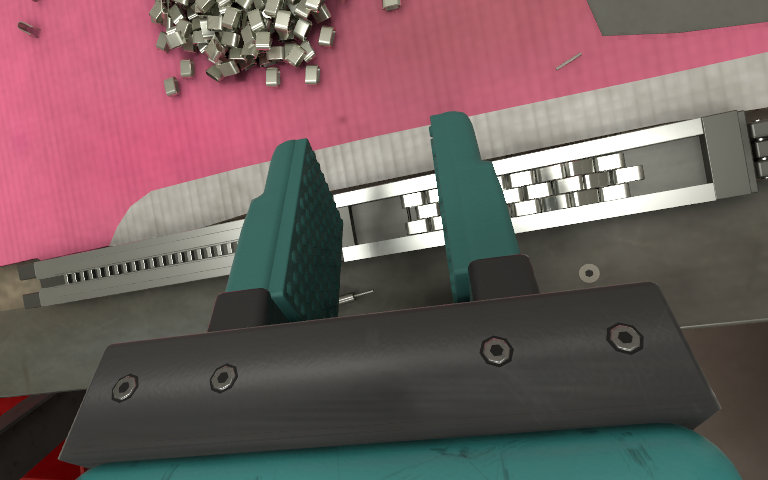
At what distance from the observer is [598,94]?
5.84 inches

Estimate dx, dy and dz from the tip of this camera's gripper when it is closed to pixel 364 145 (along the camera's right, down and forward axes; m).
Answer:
(-0.007, -0.019, 0.041)

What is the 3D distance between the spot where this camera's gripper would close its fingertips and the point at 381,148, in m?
0.042

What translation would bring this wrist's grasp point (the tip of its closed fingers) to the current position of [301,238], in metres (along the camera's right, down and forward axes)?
(-0.019, 0.019, -0.029)

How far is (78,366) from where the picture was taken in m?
0.218

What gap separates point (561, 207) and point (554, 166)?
0.047 ft

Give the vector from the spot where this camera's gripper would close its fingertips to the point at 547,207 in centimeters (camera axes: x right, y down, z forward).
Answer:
(5.8, 0.8, 1.7)

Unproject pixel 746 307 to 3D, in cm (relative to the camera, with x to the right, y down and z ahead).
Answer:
(12.4, 2.3, 14.3)

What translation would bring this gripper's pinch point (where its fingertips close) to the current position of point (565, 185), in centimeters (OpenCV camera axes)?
(6.3, 0.1, 1.3)

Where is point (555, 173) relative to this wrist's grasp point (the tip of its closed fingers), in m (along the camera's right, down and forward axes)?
(0.060, -0.003, 0.015)

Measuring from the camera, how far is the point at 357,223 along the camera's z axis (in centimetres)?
16.9

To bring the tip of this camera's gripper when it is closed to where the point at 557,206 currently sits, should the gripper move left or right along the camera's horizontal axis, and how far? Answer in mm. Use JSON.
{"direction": "right", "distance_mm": 61}

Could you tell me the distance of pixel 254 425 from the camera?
0.062 metres

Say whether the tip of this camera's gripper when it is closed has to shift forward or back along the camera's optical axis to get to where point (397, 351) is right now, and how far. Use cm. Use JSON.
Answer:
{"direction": "back", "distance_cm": 6.5}

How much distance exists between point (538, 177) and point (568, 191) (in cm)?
1.1

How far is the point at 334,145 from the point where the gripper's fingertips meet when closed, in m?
0.052

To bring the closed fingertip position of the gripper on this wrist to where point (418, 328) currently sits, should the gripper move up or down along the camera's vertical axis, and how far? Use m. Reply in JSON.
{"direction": "down", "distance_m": 0.034}

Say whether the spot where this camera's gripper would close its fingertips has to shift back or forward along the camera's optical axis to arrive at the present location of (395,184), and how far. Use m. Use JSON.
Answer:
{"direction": "forward", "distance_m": 0.030}

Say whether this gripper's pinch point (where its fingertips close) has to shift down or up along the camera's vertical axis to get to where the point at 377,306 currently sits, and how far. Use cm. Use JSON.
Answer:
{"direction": "down", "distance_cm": 4.8}
